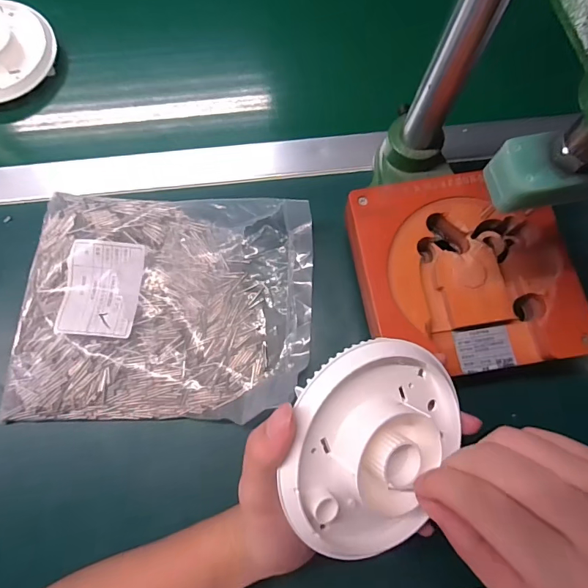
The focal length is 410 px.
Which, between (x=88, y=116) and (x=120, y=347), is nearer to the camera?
(x=120, y=347)

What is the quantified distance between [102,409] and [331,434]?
194mm

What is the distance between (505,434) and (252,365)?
18.9 centimetres

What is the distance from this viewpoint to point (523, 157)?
0.671 feet

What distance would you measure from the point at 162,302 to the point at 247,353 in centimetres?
8.3

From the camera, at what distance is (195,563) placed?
254 mm

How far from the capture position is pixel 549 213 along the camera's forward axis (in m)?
0.30

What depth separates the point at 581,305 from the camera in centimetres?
29.1

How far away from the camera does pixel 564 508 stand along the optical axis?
174 millimetres

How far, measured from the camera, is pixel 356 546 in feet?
0.78

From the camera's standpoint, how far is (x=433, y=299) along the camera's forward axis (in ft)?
1.00

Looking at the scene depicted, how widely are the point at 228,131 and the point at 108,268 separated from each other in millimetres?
186

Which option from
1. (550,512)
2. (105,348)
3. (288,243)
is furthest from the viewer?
(288,243)

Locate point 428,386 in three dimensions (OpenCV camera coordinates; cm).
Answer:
(8.4, 5.8, 25.9)

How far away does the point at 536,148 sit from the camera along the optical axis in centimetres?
20.7

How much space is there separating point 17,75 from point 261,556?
1.638 feet

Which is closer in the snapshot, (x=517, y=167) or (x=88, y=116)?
(x=517, y=167)

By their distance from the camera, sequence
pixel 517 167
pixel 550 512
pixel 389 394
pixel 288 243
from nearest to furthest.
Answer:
1. pixel 550 512
2. pixel 517 167
3. pixel 389 394
4. pixel 288 243

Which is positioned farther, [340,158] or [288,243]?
[340,158]

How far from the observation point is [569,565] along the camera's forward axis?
0.16m

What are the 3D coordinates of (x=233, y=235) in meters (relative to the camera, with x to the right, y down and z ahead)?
(-0.056, -0.054, 0.369)

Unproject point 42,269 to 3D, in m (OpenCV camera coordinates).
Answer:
(-0.215, -0.021, 0.340)

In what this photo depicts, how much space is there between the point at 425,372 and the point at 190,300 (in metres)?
0.20
